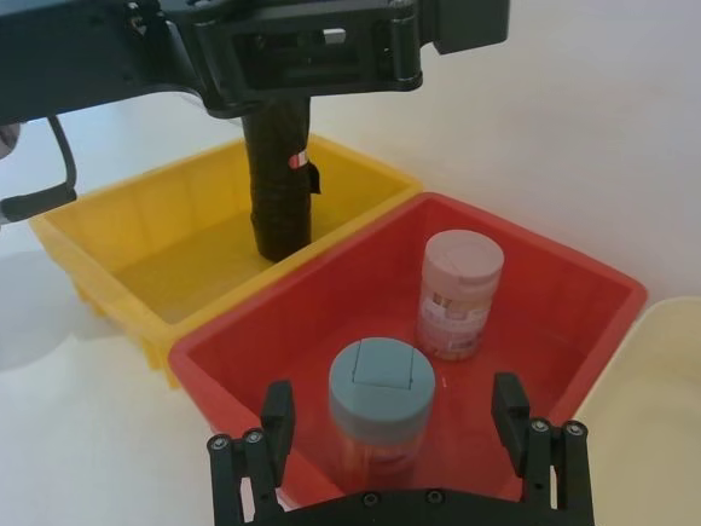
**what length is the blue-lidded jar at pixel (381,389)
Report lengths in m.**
0.071 m or so.

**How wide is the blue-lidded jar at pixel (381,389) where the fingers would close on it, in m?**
My estimate is 0.045 m.

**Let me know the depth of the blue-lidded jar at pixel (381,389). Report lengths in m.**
Around 0.213 m.

